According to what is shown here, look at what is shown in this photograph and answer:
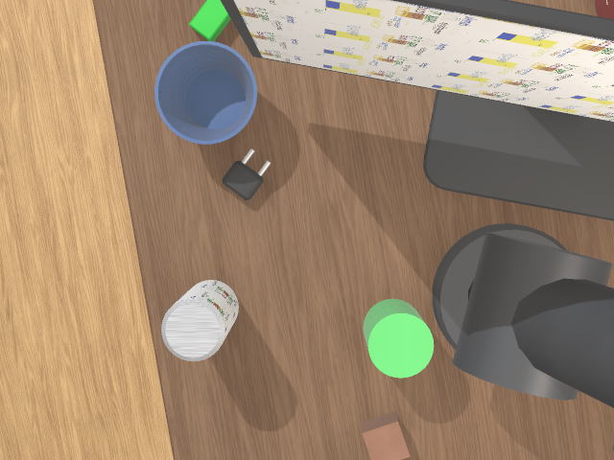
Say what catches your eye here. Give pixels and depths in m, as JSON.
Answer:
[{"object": "can", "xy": [200, 320], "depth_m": 0.738}, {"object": "cube", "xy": [385, 438], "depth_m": 0.842}]

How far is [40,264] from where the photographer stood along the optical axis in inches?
69.92

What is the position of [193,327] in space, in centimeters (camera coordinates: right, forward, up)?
(-9.4, 73.8, -8.0)

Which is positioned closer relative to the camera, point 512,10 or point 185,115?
point 512,10

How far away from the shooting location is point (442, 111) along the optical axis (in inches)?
33.34

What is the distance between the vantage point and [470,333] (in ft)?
2.422

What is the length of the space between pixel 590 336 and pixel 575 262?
0.090m

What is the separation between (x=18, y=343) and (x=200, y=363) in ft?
3.380

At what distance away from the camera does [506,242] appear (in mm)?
722

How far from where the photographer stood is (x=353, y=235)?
34.08 inches

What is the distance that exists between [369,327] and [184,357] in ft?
0.562

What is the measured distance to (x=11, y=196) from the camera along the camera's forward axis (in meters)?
1.768

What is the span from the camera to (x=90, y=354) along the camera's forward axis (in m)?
1.786

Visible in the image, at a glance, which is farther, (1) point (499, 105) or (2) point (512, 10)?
(1) point (499, 105)

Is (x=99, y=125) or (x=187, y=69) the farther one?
(x=99, y=125)

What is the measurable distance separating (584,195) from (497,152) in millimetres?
92

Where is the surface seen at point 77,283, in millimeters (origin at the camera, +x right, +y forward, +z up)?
(-456, 1777, -106)

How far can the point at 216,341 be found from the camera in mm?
739
